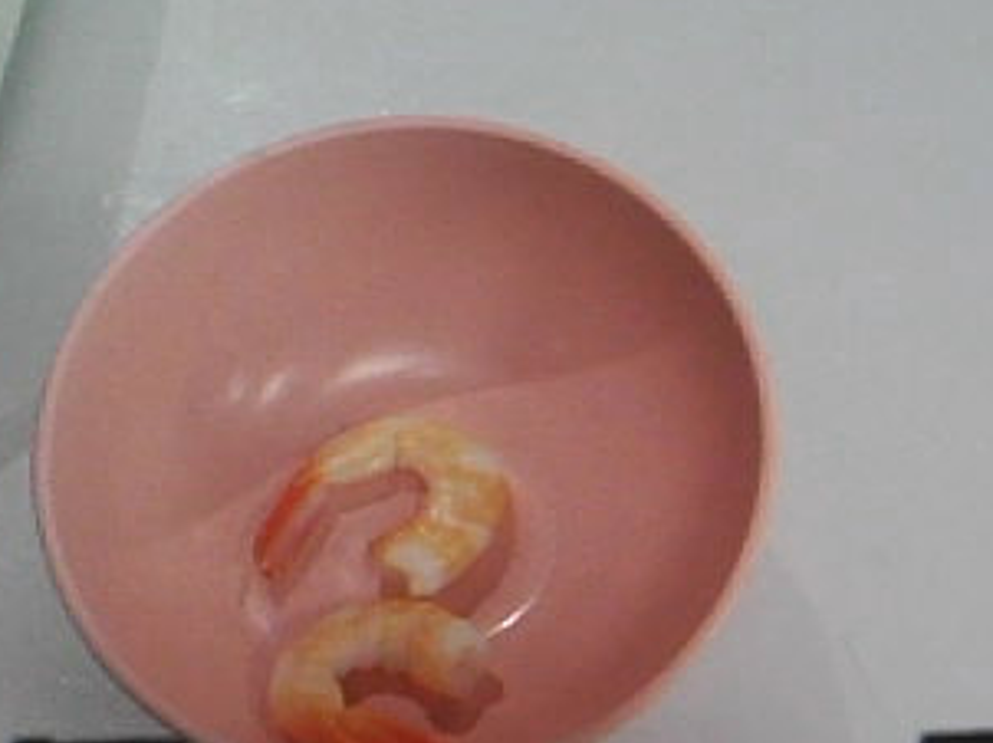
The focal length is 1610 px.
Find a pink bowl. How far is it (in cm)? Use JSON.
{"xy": [468, 274], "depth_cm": 34.5}
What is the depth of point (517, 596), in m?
0.333
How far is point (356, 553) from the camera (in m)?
0.341
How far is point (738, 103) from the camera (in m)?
0.400
